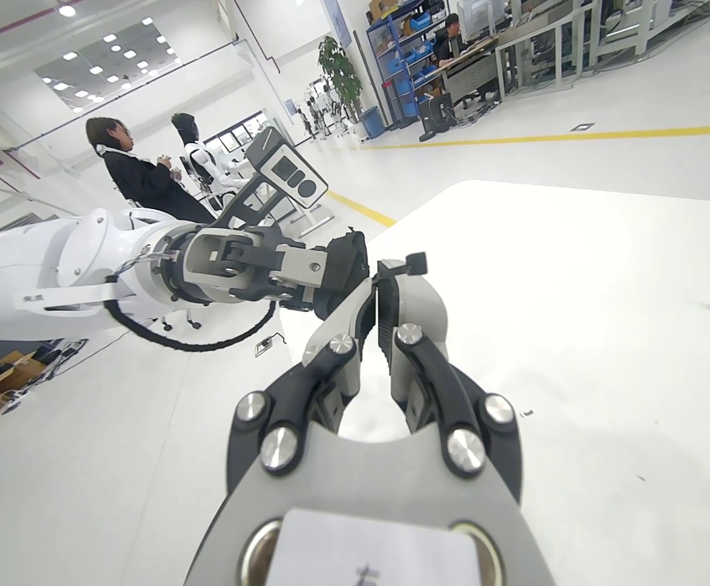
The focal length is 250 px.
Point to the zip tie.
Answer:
[415,263]

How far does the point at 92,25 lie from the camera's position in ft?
13.502

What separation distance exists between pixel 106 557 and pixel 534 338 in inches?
73.60

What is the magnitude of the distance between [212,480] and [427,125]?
170.74 inches

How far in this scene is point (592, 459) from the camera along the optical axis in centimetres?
20.0

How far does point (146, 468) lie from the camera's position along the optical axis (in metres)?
1.278

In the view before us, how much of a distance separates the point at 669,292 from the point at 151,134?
7287mm

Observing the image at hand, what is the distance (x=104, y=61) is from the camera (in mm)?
4385

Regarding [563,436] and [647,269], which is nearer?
[563,436]

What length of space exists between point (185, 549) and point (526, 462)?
1394 mm

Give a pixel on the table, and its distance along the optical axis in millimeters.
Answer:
[554,289], 324 millimeters

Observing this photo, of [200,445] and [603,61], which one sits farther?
[603,61]

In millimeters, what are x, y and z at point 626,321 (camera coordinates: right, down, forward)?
(266, 50, 263)

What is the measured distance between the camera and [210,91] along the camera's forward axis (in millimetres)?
5104

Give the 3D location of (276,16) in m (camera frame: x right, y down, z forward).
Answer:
(-1.888, -4.858, 4.666)

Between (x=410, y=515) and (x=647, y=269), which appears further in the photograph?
(x=647, y=269)

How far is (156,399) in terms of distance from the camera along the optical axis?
1689 millimetres

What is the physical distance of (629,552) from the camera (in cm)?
15.9

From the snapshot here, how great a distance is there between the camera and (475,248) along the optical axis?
17.68 inches
